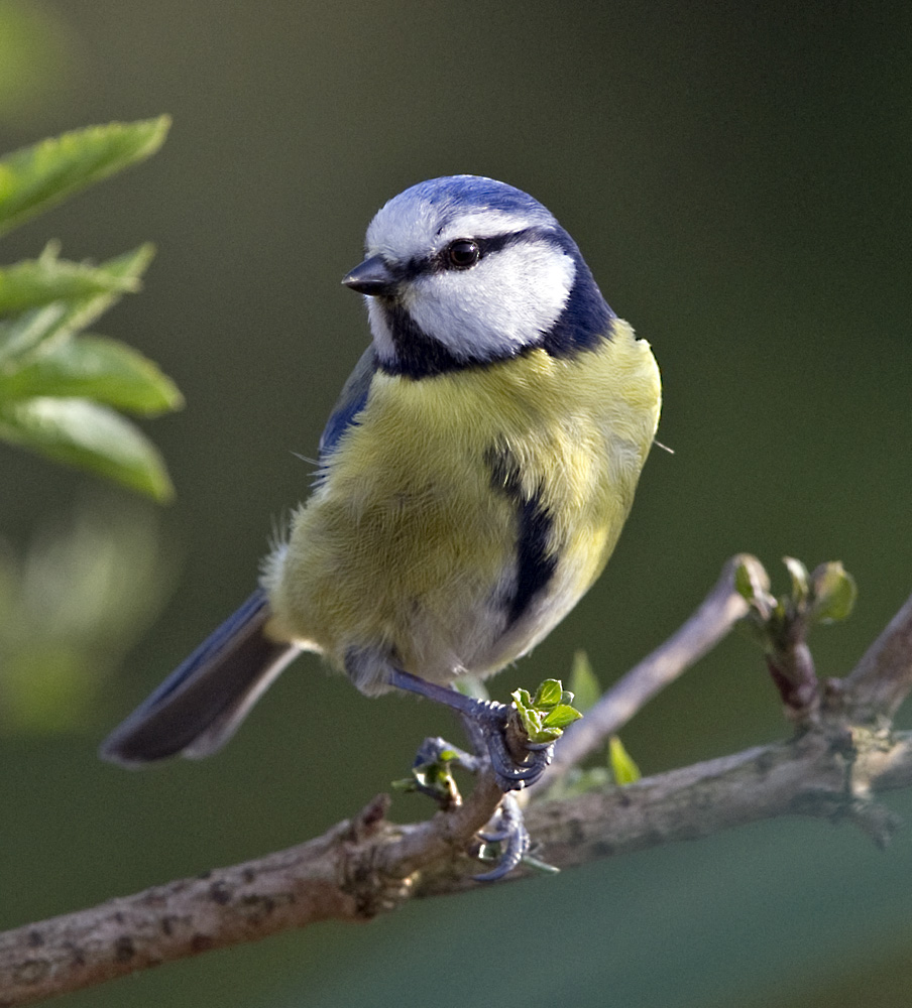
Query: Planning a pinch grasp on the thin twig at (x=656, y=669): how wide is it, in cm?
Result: 0.5 centimetres
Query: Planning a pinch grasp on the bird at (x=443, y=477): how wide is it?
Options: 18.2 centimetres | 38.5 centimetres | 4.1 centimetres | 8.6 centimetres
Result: 4.1 centimetres
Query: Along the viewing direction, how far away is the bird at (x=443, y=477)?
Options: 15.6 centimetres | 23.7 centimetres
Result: 23.7 centimetres
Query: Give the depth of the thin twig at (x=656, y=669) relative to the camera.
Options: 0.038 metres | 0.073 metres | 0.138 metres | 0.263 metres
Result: 0.263 metres
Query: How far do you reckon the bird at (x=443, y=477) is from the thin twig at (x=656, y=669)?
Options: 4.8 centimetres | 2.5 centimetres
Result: 4.8 centimetres
